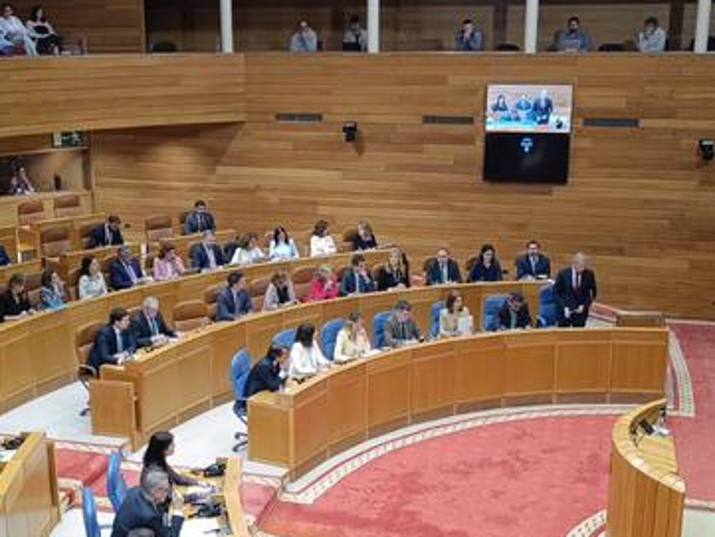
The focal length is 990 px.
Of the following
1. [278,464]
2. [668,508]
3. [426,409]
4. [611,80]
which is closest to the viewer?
[668,508]

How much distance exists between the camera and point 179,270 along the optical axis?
41.6 ft

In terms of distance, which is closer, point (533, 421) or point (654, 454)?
point (654, 454)

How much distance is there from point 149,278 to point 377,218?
4612 millimetres

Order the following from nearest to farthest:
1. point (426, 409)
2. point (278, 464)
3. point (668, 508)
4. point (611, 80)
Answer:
point (668, 508)
point (278, 464)
point (426, 409)
point (611, 80)

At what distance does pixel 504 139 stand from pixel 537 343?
525 centimetres

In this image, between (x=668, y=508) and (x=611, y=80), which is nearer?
(x=668, y=508)

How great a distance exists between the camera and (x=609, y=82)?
14793 millimetres

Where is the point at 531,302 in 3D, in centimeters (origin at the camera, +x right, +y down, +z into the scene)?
(219, 42, 1257)

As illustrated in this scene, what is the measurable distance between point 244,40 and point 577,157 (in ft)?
21.9

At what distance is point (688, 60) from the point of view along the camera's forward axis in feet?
47.6

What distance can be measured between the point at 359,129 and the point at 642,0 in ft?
16.6

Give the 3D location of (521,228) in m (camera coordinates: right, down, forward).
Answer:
(2.54, -0.61, 15.49)

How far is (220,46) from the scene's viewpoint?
17.9 m

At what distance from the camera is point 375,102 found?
15.8m

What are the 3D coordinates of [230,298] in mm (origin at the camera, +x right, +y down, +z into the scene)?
(-1423, 334, 11104)

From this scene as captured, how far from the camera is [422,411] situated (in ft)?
33.6

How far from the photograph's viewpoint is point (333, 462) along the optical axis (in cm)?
923

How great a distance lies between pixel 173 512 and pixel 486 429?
446 centimetres

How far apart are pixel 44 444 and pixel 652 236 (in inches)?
408

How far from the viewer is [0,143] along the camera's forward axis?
52.2 feet

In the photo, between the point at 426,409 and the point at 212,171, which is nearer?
the point at 426,409

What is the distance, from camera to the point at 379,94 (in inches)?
619
